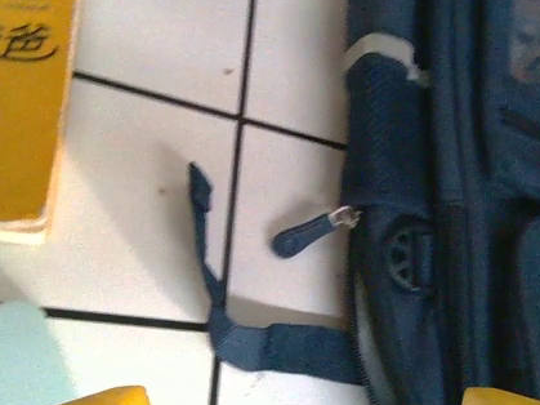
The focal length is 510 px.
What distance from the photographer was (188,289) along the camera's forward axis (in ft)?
0.713

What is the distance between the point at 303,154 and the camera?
25.9 cm

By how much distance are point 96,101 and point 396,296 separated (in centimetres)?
15.5

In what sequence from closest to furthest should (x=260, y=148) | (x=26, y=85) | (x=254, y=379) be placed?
(x=26, y=85)
(x=254, y=379)
(x=260, y=148)

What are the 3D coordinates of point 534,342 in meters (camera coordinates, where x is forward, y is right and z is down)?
(0.216, 0.117, 0.062)

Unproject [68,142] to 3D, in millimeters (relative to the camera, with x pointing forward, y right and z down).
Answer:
(215, -82, -24)

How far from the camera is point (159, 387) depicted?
202mm

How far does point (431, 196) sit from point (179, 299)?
0.405 ft

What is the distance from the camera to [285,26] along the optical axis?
0.276 meters

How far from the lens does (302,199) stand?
0.251 metres

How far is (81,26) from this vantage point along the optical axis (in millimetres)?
230

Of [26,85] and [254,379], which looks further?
[254,379]

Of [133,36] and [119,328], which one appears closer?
[119,328]

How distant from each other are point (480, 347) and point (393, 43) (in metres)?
0.143

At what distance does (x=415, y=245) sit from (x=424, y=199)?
2.3cm

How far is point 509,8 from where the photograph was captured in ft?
0.875

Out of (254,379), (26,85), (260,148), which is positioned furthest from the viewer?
(260,148)

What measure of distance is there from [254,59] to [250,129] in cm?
3.9

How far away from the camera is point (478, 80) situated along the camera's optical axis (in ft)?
0.827

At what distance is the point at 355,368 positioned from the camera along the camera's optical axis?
0.754ft

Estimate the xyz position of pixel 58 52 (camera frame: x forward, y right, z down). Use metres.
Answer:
(0.197, -0.079, -0.056)

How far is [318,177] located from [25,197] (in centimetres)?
13.7

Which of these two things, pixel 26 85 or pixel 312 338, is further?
pixel 312 338
